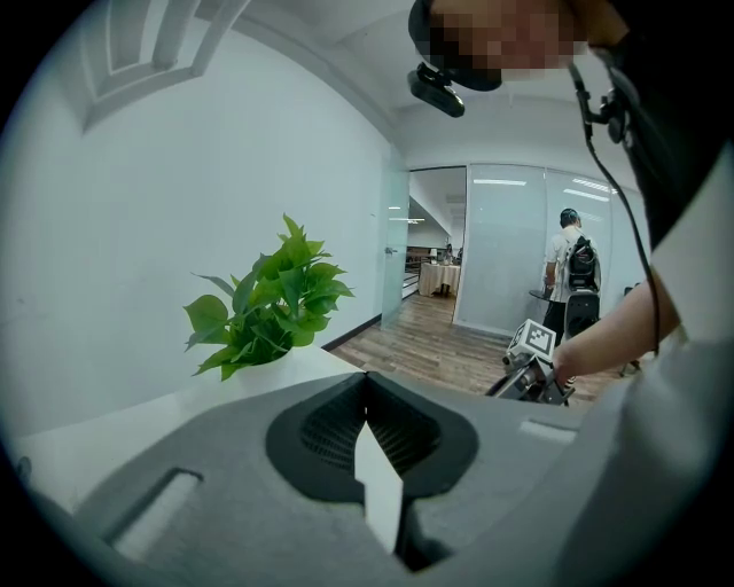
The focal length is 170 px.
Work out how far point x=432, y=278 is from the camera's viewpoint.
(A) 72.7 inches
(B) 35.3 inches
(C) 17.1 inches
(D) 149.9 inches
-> (D)
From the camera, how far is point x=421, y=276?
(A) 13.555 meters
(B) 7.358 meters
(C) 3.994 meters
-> (C)
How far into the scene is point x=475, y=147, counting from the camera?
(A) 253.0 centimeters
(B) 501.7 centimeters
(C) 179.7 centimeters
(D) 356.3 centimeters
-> (C)
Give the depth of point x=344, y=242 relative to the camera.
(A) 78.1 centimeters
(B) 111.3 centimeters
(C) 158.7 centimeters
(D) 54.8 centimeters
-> (C)
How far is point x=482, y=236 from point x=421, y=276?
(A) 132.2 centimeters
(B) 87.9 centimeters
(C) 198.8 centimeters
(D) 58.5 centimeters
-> (C)
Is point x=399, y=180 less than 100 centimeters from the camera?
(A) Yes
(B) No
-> (B)
